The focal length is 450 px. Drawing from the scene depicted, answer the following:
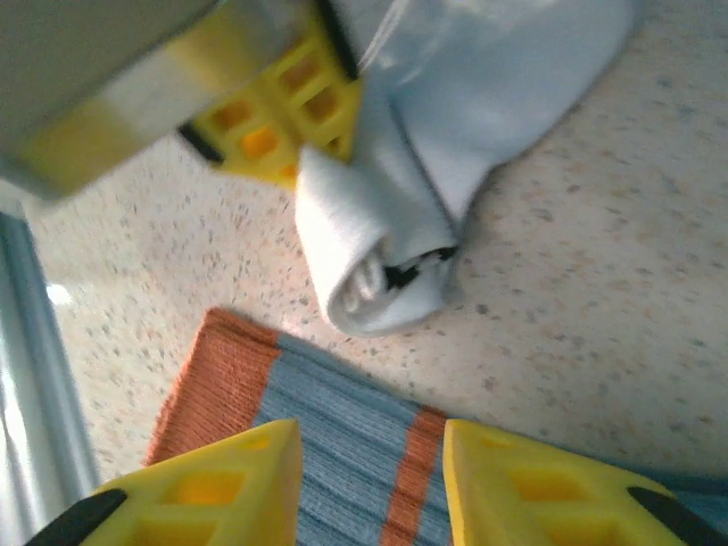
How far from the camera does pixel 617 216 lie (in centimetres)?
13.6

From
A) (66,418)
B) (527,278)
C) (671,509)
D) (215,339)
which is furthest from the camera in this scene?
(66,418)

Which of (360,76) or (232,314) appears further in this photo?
(232,314)

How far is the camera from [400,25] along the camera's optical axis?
187 mm

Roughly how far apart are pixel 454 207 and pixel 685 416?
91mm

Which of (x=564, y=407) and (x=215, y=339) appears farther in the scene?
(x=215, y=339)

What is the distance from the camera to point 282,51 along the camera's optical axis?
0.356ft

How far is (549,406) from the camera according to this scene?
134 millimetres

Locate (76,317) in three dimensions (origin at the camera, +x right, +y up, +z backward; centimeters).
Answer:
(-15.8, -2.2, -24.2)

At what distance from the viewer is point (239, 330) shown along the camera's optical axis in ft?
0.60

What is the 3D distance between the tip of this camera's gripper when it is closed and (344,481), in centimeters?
5.9

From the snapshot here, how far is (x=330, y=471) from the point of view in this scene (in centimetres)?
14.6

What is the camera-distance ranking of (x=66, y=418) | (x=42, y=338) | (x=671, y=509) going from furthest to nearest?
(x=42, y=338) > (x=66, y=418) > (x=671, y=509)

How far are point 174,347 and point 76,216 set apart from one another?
0.12m

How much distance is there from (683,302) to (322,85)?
117mm

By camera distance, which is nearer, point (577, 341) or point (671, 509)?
point (671, 509)

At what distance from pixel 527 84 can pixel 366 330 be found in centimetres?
10.4

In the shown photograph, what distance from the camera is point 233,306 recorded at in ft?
0.64

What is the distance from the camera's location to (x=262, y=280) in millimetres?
191

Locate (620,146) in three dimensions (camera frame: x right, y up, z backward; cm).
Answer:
(8.1, 4.2, -14.0)

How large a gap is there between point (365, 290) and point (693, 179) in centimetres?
10.2

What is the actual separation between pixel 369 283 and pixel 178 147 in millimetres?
159

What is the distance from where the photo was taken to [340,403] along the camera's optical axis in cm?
15.1

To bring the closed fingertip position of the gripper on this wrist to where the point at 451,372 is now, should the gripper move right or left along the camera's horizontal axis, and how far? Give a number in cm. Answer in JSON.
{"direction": "right", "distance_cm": 2.7}

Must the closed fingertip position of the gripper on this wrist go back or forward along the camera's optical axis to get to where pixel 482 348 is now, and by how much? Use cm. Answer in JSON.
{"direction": "forward", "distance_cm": 5.3}

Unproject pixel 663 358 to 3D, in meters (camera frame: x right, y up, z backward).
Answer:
(0.084, -0.023, -0.124)

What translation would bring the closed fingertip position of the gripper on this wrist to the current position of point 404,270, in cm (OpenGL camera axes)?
(1.1, 3.7, -5.1)
